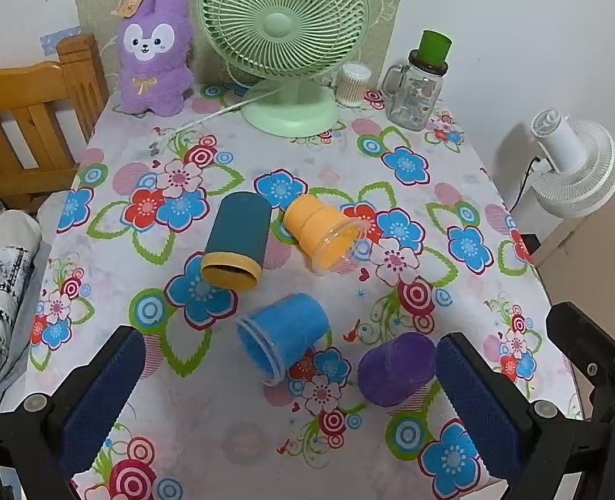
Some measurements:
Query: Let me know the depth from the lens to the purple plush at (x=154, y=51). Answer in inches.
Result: 17.9 inches.
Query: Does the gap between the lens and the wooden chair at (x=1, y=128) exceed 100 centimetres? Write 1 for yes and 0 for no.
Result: 0
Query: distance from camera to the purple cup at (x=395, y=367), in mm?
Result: 292 millimetres.
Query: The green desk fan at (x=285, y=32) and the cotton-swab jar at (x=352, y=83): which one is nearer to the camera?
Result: The green desk fan.
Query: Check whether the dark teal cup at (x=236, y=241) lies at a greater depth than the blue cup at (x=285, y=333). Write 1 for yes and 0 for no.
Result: 1
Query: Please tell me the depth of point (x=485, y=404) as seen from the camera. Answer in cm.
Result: 7.9 centimetres.
